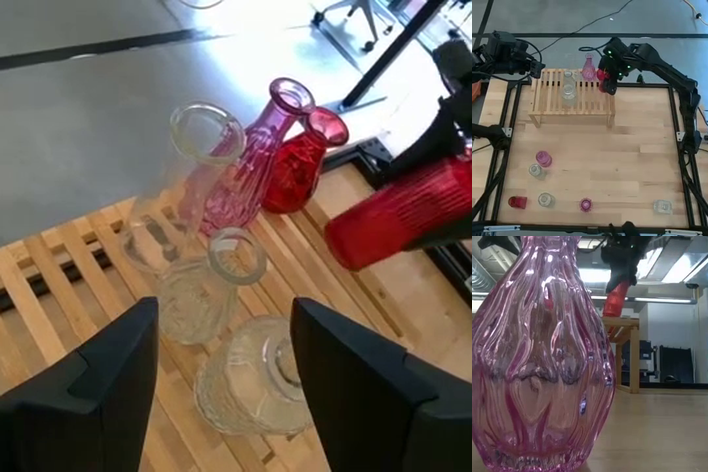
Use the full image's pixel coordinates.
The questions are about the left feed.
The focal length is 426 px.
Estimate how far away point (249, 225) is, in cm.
41.5
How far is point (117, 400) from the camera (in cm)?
6.5
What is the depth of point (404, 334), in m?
0.41
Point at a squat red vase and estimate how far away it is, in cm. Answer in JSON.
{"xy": [298, 167], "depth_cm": 39.3}
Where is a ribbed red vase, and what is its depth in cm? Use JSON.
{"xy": [412, 209], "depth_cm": 31.0}
